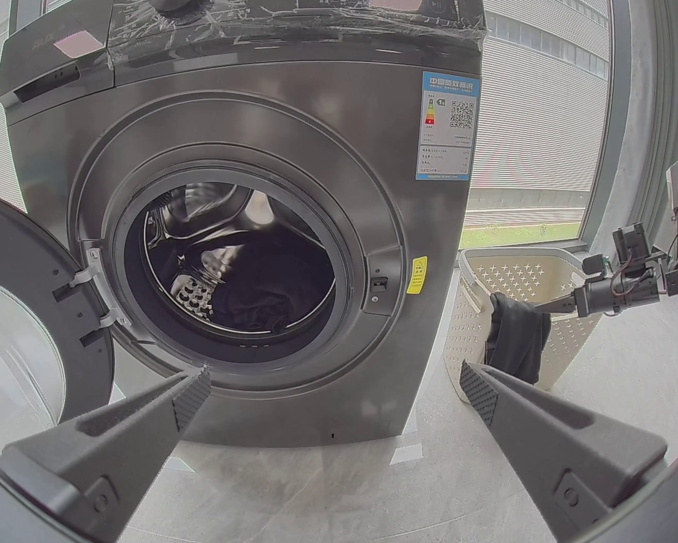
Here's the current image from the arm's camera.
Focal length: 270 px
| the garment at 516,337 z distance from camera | 46.1 cm |
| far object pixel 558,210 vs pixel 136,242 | pixel 558,210 |
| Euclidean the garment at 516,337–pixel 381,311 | 31.1 cm |
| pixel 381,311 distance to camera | 36.1 cm |
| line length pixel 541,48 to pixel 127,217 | 155.9 cm |
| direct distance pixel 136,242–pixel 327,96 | 30.4 cm |
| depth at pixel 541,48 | 76.1 cm |
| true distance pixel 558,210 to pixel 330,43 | 163.8 cm |
